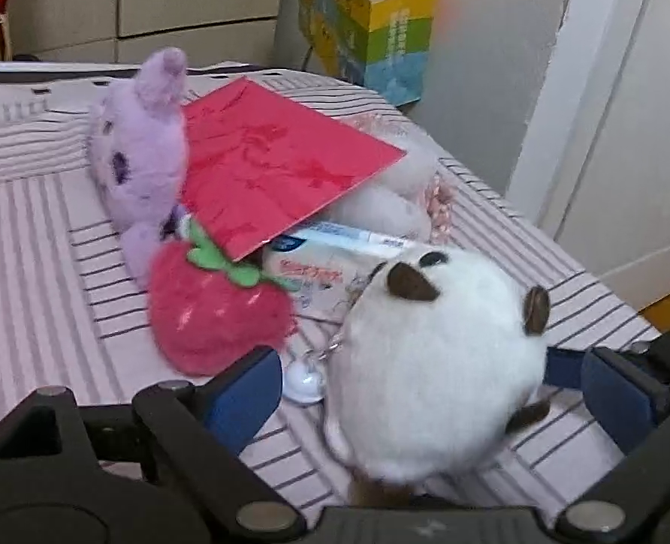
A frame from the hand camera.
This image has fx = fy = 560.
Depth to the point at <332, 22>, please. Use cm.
Approximately 74.9 cm.

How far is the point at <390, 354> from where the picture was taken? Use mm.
Approximately 176 mm.

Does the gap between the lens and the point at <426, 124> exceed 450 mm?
Yep.

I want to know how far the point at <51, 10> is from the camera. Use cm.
Approximately 78.5 cm.

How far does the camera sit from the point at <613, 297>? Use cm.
Approximately 30.1 cm.

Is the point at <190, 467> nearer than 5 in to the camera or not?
Yep.

